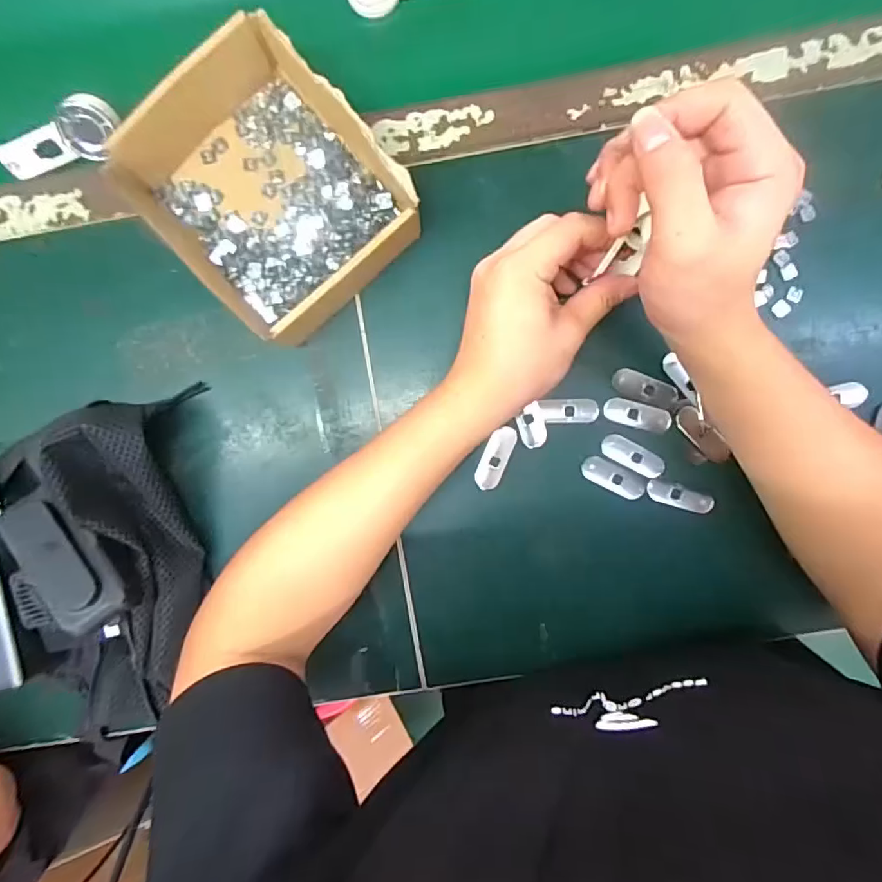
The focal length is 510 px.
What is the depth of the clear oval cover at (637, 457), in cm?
39.2
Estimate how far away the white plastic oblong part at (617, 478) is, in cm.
39.5
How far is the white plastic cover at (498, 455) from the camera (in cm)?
39.4
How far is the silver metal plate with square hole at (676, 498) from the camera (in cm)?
39.6
